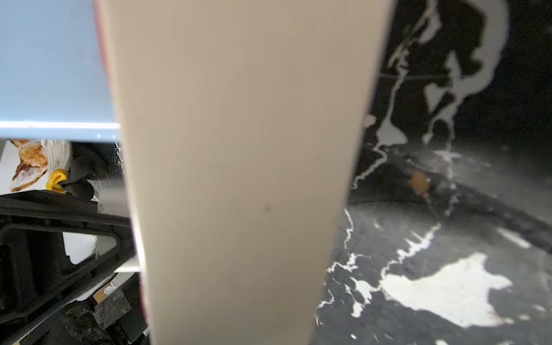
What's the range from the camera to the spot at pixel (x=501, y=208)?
85 millimeters.

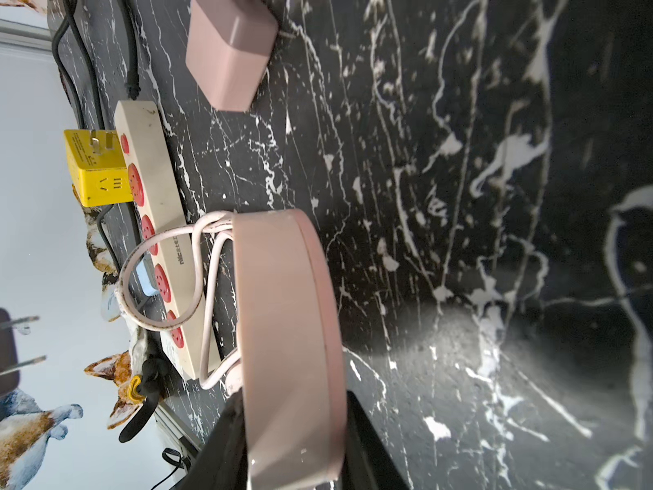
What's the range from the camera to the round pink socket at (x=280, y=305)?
68 millimeters.

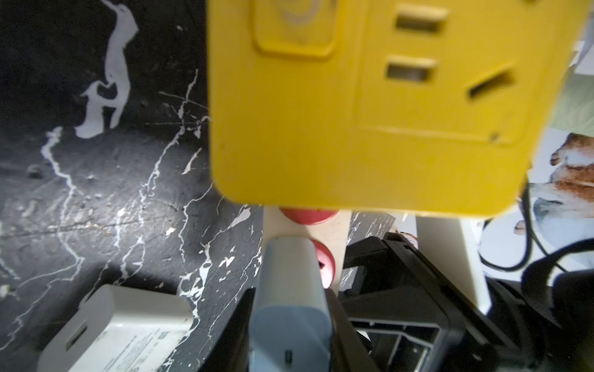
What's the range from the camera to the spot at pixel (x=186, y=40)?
103 millimeters.

